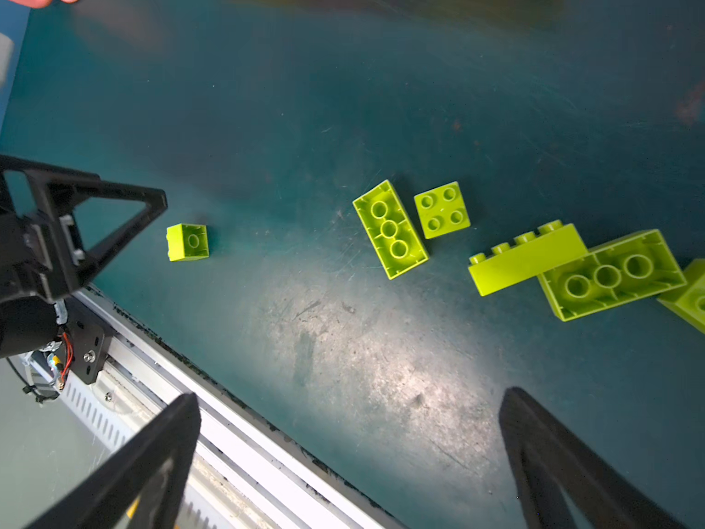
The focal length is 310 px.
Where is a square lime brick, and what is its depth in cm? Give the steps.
Position in the image: (441, 208)
Edges: (419, 217), (464, 203)
Size in the image = sqrt((464 - 419)**2 + (217 - 203)**2) = 47 px
Actual size ~ 3.3 cm
Depth = focal length * actual size / size in the image = 310 * 3.3 / 47 = 21.8 cm
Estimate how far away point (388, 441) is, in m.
0.250
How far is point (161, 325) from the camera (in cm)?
34.1
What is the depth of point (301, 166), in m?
0.289
